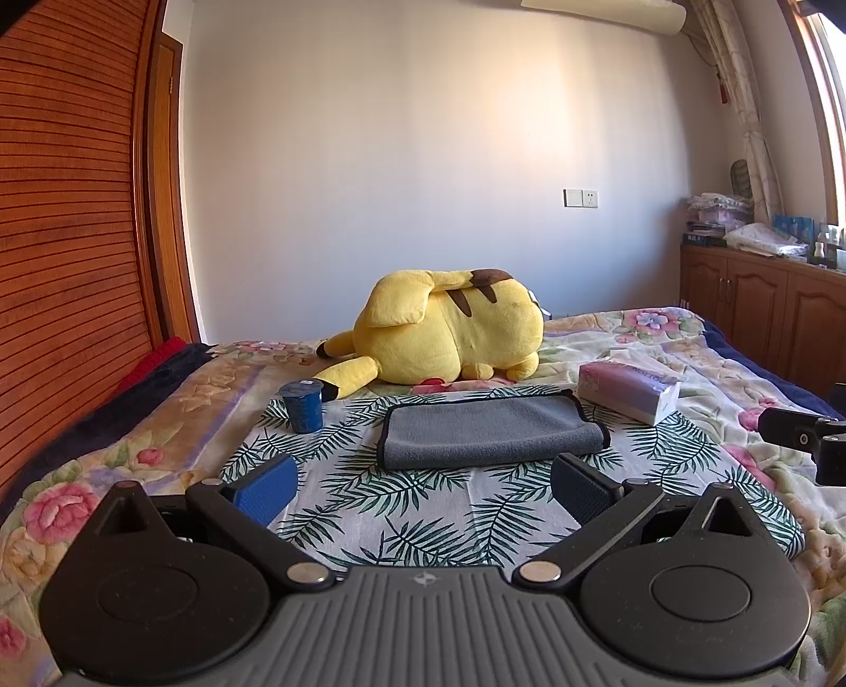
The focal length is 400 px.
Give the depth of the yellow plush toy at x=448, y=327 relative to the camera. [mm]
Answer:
Roughly 772mm
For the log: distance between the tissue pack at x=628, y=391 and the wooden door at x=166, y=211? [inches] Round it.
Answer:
Roughly 77in
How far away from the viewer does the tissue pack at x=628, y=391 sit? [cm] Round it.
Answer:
Roughly 54cm
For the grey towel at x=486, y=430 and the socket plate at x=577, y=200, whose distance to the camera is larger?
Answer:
The socket plate
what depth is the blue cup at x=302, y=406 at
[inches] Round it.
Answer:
Roughly 22in
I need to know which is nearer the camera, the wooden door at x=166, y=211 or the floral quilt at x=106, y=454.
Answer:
The floral quilt
